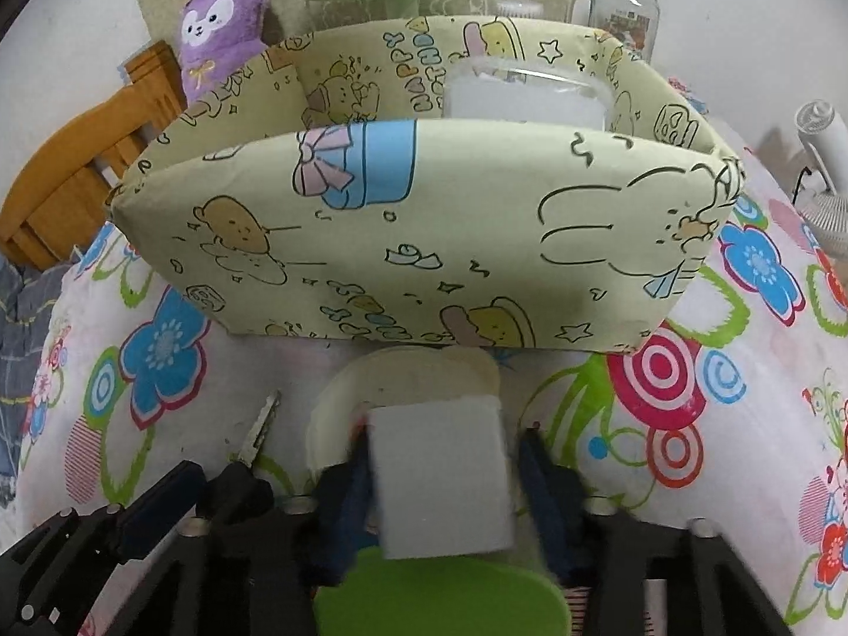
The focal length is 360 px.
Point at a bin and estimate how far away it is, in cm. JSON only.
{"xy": [428, 237], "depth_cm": 8.7}
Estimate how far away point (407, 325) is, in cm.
13.0
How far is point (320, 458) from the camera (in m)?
0.129
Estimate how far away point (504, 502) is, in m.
0.091
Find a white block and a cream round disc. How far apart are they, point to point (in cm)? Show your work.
White block: pixel (443, 478), depth ≈ 9.5 cm
Cream round disc: pixel (405, 390), depth ≈ 13.6 cm
Gap across the image ≈ 2.5 cm
Depth gap = 13.6 - 9.5 = 4.1 cm
Straight-line distance = √(gap across the image² + depth gap²) = √(2.5² + 4.1²) = 4.8 cm
